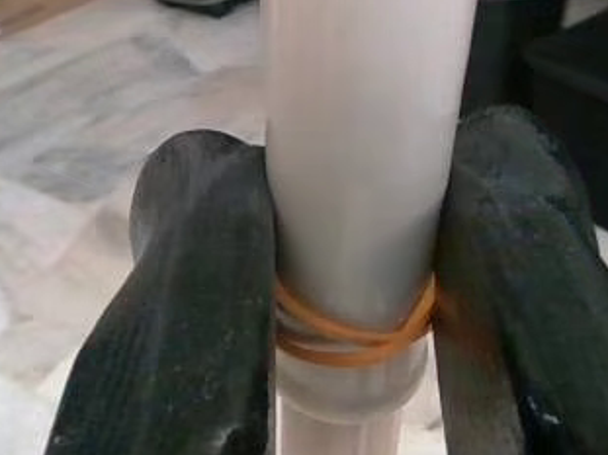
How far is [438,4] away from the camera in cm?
7.0

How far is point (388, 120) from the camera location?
0.075 m

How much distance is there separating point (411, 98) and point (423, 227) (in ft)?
0.054

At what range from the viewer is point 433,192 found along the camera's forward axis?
0.083 meters

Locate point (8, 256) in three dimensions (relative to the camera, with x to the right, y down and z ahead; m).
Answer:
(-0.459, 0.044, 1.244)

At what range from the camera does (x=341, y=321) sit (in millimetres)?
92

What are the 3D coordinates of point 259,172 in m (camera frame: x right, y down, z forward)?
(-0.005, -0.006, 0.089)

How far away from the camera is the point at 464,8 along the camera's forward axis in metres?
0.073

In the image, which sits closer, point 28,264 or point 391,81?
point 391,81

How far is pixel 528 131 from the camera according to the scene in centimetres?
9.6

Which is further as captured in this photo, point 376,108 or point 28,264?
point 28,264

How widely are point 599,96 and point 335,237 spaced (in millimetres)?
1008

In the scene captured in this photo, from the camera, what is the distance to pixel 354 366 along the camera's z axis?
0.316 ft

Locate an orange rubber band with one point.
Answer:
[347,332]

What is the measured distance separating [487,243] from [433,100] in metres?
0.015

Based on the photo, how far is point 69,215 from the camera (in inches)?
51.15
